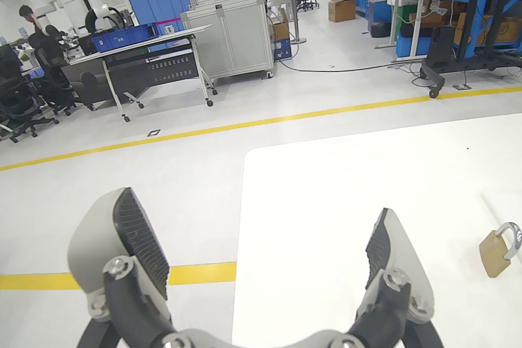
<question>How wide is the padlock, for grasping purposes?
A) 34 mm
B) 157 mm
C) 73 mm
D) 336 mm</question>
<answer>A)</answer>
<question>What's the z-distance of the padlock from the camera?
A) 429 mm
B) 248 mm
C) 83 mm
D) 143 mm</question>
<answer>B)</answer>
